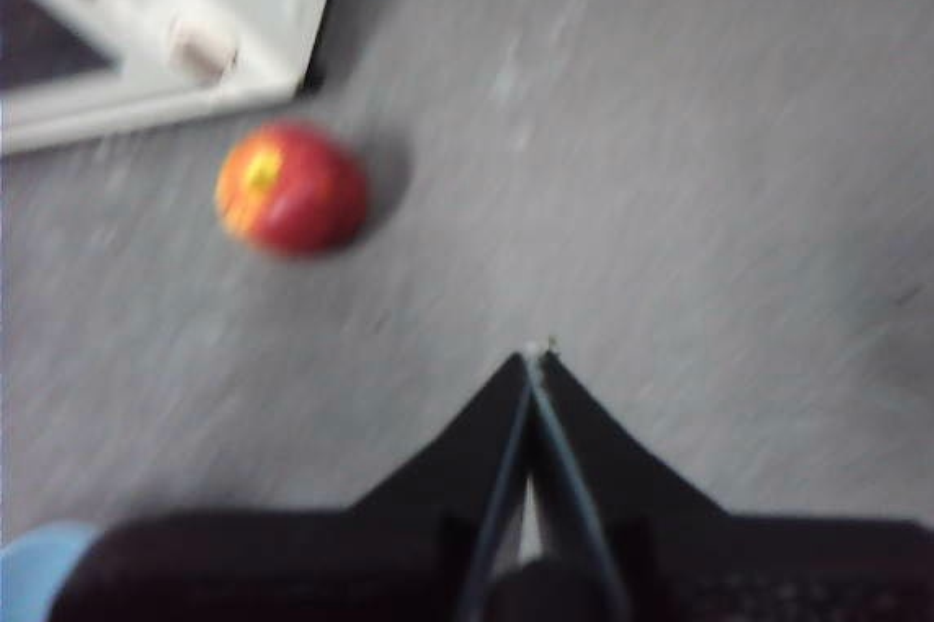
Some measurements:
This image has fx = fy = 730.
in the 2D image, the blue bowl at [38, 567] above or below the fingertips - Below.
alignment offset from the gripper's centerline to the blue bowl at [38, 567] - 23 centimeters to the left, then 19 centimeters down.
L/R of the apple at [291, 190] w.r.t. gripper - Left.
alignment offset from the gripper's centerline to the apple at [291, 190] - 12 centimeters to the left, then 5 centimeters down.
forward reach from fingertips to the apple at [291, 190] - 24 centimeters.
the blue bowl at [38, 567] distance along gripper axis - 14 centimeters.
